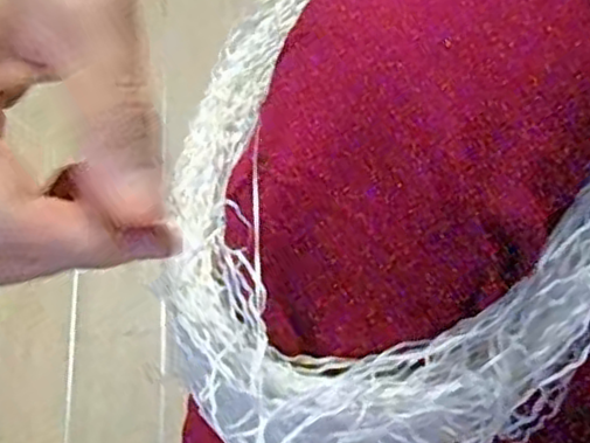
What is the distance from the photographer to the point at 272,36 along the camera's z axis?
0.989 feet

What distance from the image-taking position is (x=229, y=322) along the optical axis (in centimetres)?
24.4

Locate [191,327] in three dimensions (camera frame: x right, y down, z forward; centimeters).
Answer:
(-3.3, 3.4, 25.7)

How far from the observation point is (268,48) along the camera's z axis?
302 millimetres

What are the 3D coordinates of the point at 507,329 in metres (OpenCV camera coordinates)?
(0.063, 0.032, 0.233)

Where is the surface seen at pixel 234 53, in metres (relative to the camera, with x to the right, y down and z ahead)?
(-0.024, -0.066, 0.308)

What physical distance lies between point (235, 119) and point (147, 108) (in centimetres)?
11.6

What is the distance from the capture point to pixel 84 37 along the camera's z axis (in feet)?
0.60

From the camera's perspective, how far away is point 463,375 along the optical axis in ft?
0.77

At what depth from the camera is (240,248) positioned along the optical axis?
0.813 ft

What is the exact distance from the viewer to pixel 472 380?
235 mm

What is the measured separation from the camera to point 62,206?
18.6 cm

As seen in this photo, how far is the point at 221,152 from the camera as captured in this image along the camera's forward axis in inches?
11.56
